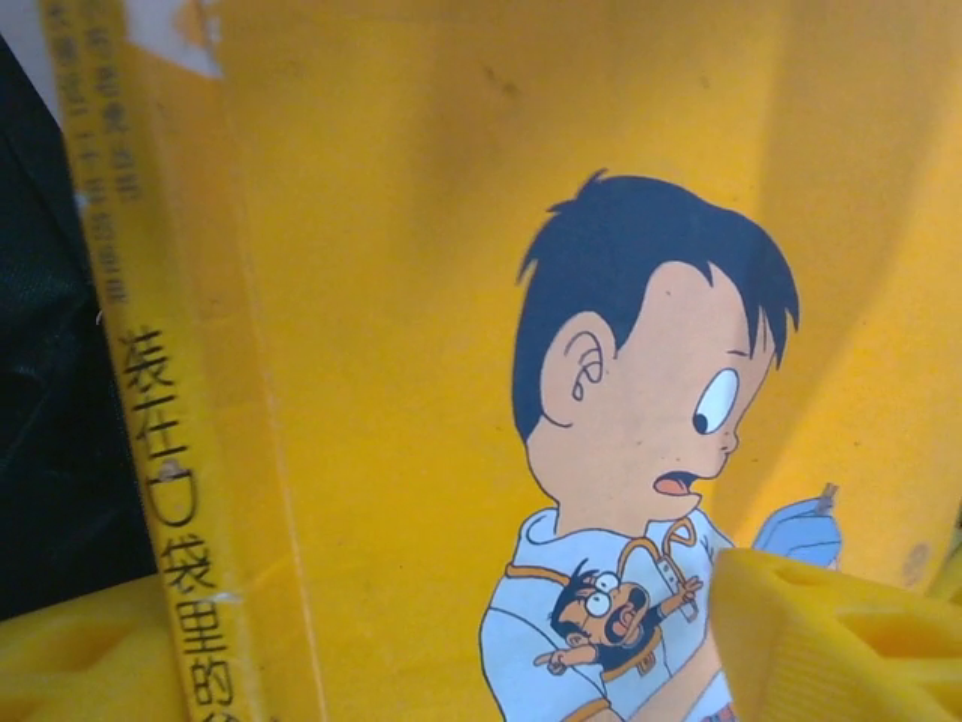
> What's the remaining forward stroke to the black fabric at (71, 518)?
0.065 m.
> How far left or right should I steer the arm to line up with the black fabric?
0.125 m left.
